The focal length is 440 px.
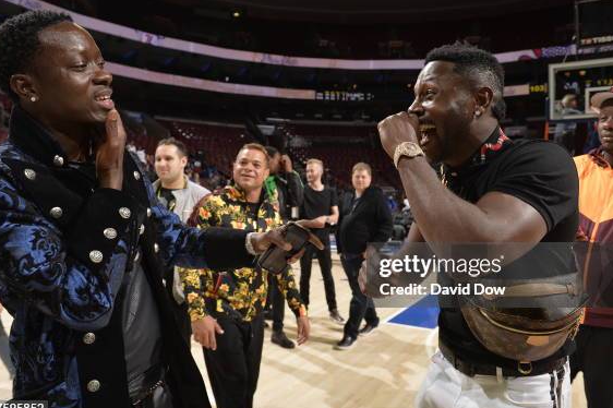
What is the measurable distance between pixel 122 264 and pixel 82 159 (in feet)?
1.20

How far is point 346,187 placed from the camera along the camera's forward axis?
2228 centimetres

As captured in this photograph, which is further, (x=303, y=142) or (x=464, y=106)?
(x=303, y=142)

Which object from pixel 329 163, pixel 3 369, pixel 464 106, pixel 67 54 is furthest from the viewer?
pixel 329 163

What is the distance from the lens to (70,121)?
114 cm

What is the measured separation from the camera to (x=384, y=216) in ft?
15.7

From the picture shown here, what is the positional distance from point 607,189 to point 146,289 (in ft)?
7.08

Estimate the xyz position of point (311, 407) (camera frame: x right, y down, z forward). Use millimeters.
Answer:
(37, 1529, 3344)

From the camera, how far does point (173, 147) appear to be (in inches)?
149

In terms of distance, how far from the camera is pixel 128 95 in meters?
22.1

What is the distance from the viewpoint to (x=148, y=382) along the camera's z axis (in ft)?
4.10

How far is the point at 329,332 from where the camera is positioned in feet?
16.8

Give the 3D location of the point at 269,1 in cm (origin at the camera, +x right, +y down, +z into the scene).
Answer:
(-187, -1035, 2262)

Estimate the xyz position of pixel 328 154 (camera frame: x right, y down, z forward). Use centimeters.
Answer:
(128, -285, 2544)

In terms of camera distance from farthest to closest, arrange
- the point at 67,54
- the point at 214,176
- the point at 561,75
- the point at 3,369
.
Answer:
the point at 214,176 > the point at 561,75 > the point at 3,369 > the point at 67,54

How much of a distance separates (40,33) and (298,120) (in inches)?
1029

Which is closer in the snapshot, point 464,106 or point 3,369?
point 464,106

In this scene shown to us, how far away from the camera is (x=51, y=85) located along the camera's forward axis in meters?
1.09

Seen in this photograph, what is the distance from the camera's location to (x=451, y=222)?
1.08 m

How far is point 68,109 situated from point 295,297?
1.98 meters

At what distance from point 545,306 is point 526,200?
11.5 inches

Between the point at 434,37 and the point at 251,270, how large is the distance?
25421 mm

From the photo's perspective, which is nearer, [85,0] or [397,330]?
[397,330]
